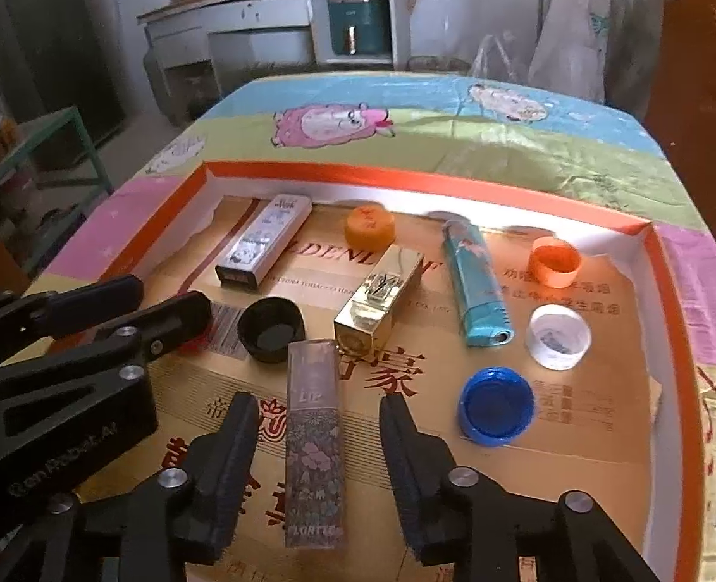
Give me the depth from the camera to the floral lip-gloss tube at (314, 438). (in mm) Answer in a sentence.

The floral lip-gloss tube at (314, 438) has a depth from the camera of 128 mm.

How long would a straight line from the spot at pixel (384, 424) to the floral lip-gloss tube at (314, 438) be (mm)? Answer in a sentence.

The spot at pixel (384, 424) and the floral lip-gloss tube at (314, 438) sit about 31 mm from each other.

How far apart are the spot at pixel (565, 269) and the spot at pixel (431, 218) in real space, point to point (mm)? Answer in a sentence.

The actual distance between the spot at pixel (565, 269) and the spot at pixel (431, 218) is close to 86 mm.

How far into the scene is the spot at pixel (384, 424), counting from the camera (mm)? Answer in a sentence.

Looking through the camera, the spot at pixel (384, 424) is about 112 mm away.

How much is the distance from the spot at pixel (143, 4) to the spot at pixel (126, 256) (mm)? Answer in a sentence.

A straight line from the spot at pixel (143, 4) to the spot at pixel (126, 256) would be 2570 mm long.

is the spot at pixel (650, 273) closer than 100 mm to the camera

no

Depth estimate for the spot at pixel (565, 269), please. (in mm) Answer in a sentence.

From where the picture was taken, the spot at pixel (565, 269) is about 194 mm away.

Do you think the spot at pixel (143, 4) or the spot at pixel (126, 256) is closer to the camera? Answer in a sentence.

Looking at the spot at pixel (143, 4) and the spot at pixel (126, 256), what sits nearer the lens is the spot at pixel (126, 256).

